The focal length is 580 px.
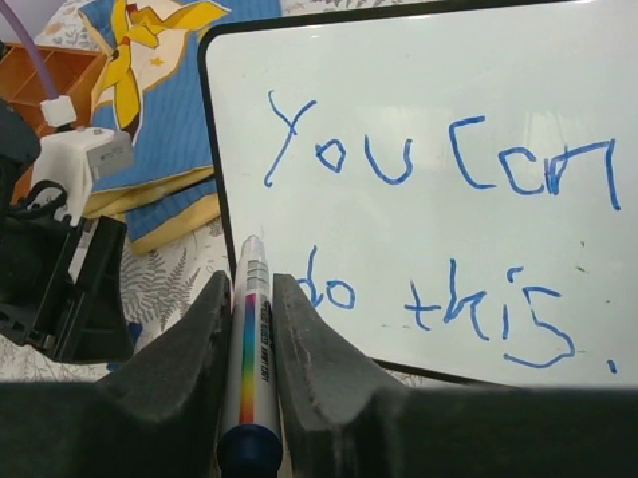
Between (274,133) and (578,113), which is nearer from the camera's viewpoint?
(578,113)

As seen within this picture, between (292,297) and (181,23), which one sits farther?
(181,23)

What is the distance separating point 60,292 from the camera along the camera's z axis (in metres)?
0.356

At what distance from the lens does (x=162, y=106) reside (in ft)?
1.929

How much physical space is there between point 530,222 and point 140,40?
0.521 metres

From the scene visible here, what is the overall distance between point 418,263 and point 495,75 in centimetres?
10.8

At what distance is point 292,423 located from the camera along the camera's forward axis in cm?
7.7

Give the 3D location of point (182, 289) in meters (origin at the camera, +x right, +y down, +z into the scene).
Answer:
(-0.114, 0.042, 0.474)

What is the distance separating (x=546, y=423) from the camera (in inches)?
1.36

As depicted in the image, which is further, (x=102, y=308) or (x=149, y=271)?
(x=149, y=271)

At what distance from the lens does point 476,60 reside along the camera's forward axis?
0.895ft

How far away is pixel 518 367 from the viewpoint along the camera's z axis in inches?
13.01

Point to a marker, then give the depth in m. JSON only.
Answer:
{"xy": [247, 358], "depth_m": 0.107}

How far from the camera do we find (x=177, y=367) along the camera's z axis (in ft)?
0.277

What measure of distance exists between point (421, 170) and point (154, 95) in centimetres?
39.3

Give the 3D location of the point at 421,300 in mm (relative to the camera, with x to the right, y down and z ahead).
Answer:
(57, 35, 338)

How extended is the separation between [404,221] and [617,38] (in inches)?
5.10

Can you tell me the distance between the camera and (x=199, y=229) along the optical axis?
50.3 cm
